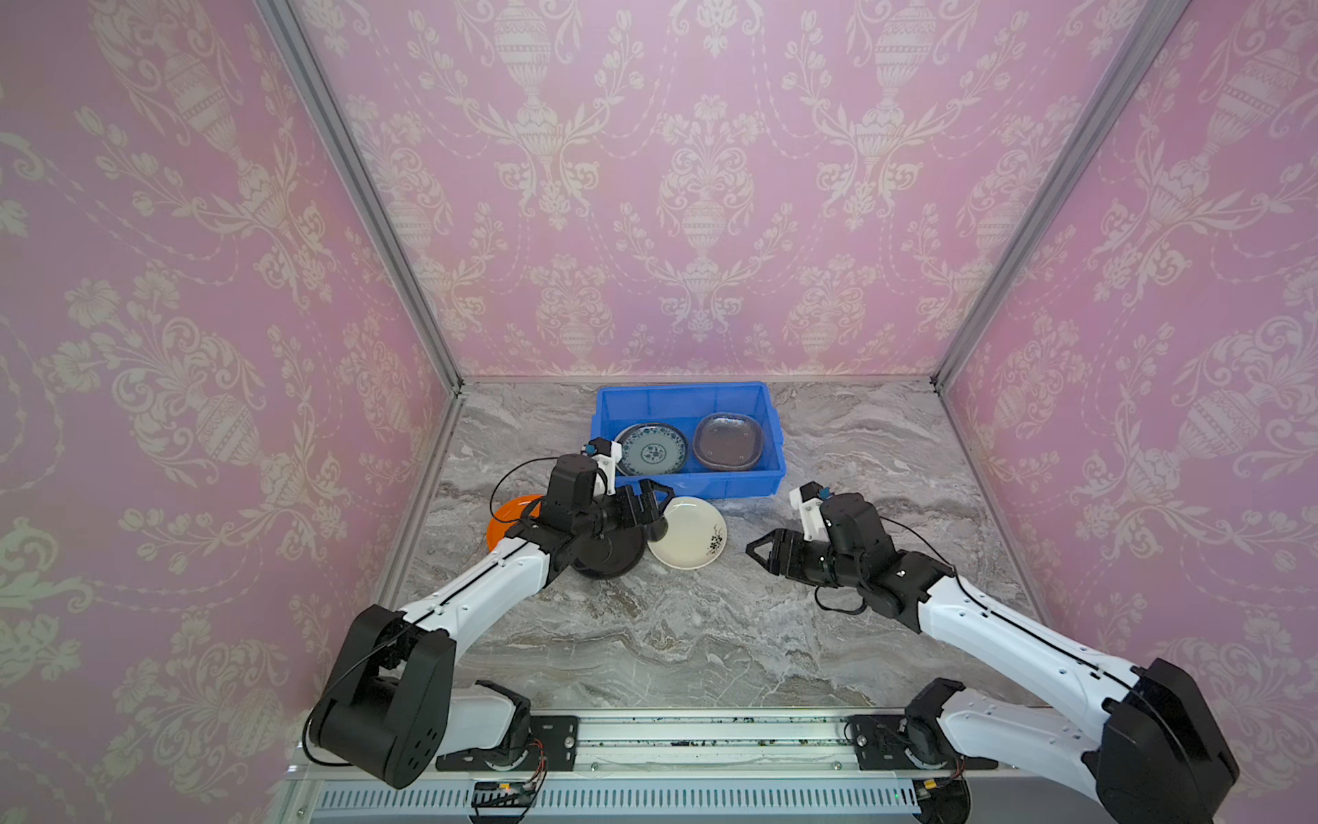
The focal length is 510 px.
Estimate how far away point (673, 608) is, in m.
0.892
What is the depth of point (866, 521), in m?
0.629
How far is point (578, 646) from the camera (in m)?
0.850
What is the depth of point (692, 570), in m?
0.928
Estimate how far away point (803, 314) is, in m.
1.130
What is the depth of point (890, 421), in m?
1.156
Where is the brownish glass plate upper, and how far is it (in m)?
(727, 440), 1.100 m
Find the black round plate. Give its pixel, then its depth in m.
(609, 551), 0.770 m
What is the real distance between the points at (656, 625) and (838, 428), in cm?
59.4
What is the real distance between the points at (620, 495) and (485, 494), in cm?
40.0
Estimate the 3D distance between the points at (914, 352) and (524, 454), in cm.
93.3
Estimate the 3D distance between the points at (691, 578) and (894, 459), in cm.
51.4
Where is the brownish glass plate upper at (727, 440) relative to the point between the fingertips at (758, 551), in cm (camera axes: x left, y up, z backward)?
2.0, 17.2, -27.9
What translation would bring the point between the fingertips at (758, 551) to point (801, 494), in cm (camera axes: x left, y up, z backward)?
-5.9, 9.6, 3.6
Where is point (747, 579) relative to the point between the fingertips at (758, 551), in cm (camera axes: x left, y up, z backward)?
0.3, -7.4, -9.6
